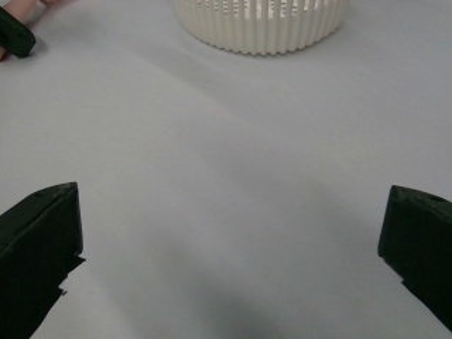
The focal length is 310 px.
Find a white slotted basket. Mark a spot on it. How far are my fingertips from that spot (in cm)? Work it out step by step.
Where the fingertips would meet: pixel (223, 187), depth ≈ 11.2 cm
White slotted basket: pixel (247, 26), depth ≈ 21.4 cm
Ahead = object depth - fingertip depth = 21.4 - 11.2 = 10.2 cm
Right of the fingertips ≈ 2.6 cm
Down from the fingertips ≈ -10.7 cm
Straight-line distance = √(ahead² + right² + down²) = √(10.2² + 2.6² + (-10.7)²) = 15.0 cm
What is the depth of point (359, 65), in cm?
21.2
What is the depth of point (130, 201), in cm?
17.6
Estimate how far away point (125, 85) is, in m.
0.238
